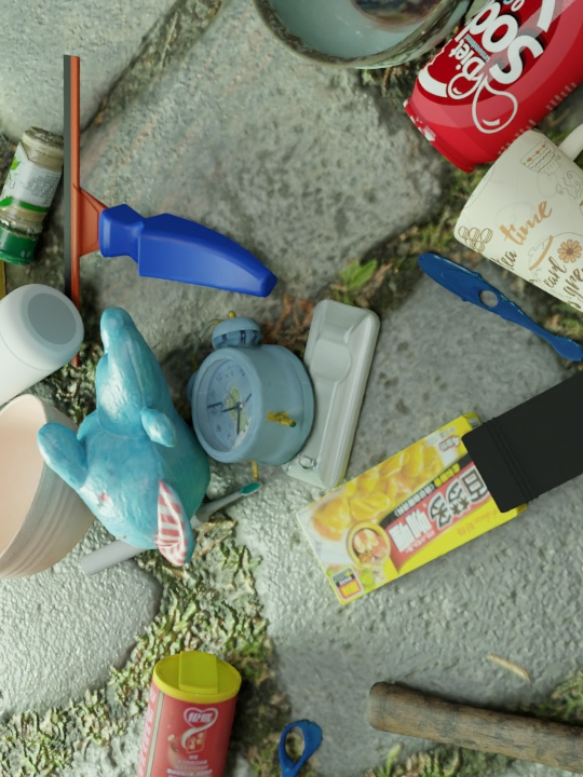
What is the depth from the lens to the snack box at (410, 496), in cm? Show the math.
Edges: (298, 520), (480, 422)
Physical size parallel to the image plane: about 14.3 cm
Size in the image = sqrt((480 - 298)^2 + (520 - 422)^2) = 207 px
Focal length: about 990 px
Distance from the camera = focal length * physical size / size in the image = 990 * 14.3 / 207 = 68.4 cm
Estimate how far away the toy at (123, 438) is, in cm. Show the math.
Edges: (108, 308), (179, 565)
Physical size parallel to the image plane: about 19.1 cm
Size in the image = sqrt((179 - 108)^2 + (565 - 308)^2) = 267 px
Distance from the camera = focal length * physical size / size in the image = 990 * 19.1 / 267 = 70.8 cm
